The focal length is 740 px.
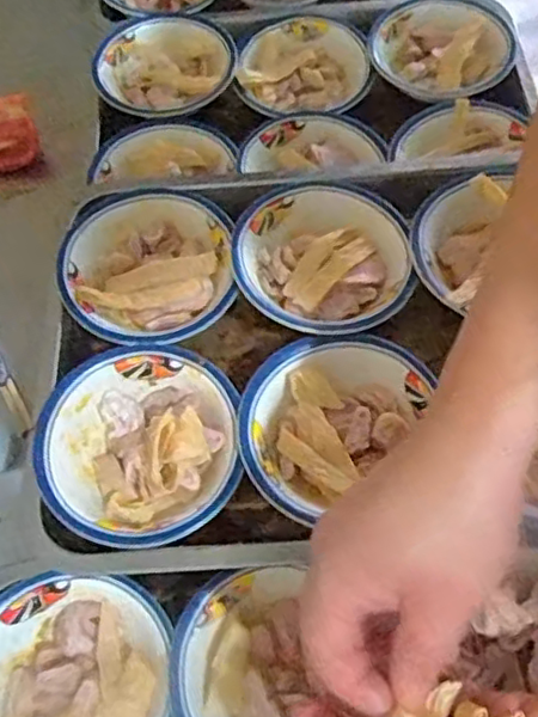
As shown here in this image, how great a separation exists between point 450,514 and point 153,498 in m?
0.212

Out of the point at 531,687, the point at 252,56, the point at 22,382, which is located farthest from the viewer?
the point at 252,56

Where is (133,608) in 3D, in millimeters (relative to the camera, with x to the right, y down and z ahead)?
(-82, 150, 450)

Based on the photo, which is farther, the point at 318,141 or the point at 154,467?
the point at 318,141

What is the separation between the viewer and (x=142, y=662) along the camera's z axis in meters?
0.444

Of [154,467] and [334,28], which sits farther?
[334,28]

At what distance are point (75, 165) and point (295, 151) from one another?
0.690ft

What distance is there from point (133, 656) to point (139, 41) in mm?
520

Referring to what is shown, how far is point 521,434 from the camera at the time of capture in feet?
1.000

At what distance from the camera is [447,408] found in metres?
0.323

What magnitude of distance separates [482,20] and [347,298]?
1.055 ft

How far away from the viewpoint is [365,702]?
1.064ft

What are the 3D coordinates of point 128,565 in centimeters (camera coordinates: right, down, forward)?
(-7.9, 11.7, 42.3)

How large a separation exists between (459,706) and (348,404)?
0.196 meters

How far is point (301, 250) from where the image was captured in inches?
20.51

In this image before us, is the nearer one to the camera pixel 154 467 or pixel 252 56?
pixel 154 467

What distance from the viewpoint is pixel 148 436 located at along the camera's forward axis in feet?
1.531

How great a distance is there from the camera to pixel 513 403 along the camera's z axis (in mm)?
306

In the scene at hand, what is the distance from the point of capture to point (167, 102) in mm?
654

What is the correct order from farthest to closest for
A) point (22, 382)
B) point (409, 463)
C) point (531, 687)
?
point (22, 382) > point (531, 687) > point (409, 463)

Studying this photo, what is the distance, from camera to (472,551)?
30.5 cm

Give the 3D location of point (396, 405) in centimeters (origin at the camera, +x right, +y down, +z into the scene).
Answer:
(8.2, 3.0, 47.7)
